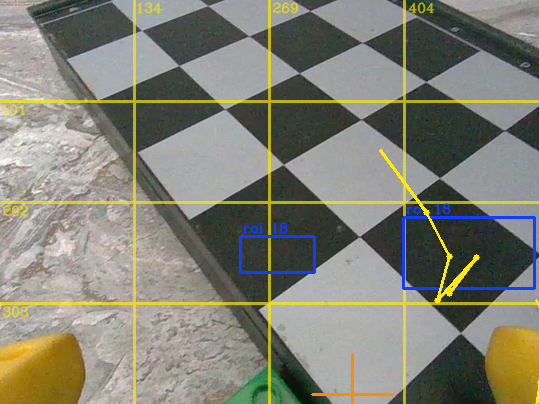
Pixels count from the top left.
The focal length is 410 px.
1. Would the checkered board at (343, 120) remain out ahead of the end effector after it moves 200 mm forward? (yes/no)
No
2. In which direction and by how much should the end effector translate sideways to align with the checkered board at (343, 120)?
Right: 25 mm
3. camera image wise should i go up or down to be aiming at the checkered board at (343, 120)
Up
